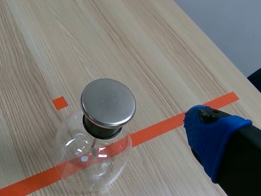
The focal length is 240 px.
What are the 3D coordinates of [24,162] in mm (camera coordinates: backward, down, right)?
(-305, 85, -140)

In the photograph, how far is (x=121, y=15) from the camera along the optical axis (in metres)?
0.538

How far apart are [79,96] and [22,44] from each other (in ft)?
0.481

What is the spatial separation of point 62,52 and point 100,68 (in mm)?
75

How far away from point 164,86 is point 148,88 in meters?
0.033

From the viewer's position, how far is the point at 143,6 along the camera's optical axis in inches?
22.89

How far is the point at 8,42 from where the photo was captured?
0.414m

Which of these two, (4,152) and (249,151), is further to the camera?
(4,152)

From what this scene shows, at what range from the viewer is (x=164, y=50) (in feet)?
1.661

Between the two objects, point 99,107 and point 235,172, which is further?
point 99,107

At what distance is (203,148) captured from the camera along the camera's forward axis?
100 millimetres

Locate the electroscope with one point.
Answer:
[95, 151]

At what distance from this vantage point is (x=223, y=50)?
3.466 ft

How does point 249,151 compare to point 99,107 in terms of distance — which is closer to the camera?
point 249,151

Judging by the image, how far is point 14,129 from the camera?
327 millimetres

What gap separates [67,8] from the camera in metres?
0.505

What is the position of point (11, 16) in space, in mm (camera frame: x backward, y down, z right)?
(-452, -157, -228)

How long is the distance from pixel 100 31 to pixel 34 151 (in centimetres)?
27.9
